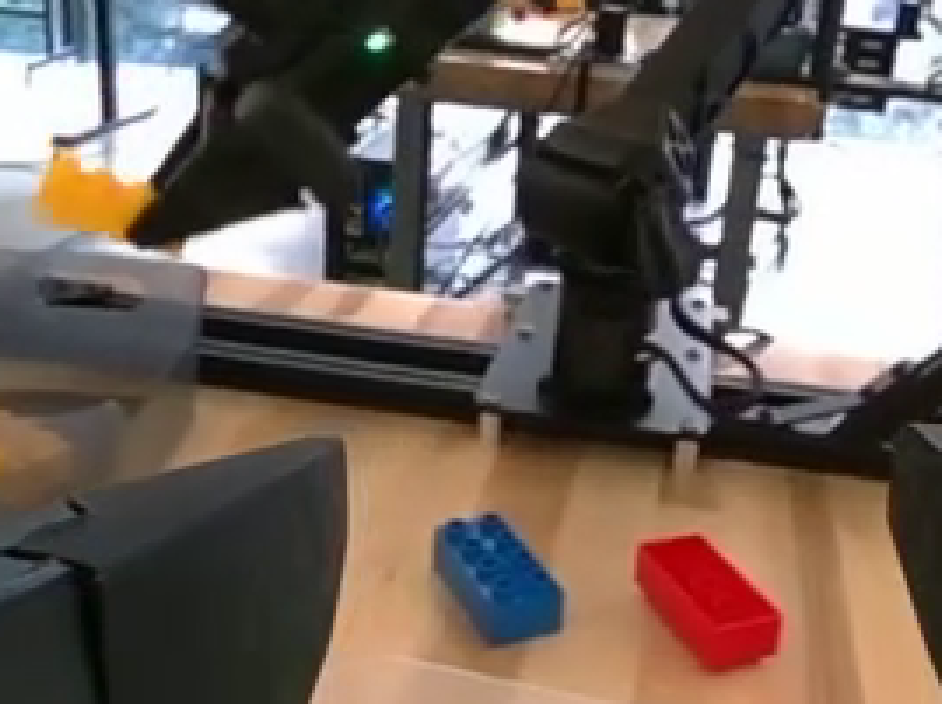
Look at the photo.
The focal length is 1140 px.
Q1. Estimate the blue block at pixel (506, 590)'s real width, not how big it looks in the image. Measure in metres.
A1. 0.035 meters

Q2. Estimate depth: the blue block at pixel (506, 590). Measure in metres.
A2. 0.462 meters

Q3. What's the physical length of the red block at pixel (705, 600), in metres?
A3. 0.070 meters

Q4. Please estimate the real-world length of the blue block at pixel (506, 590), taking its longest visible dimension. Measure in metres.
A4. 0.064 meters

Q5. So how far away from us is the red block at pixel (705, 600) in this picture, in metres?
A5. 0.471 meters

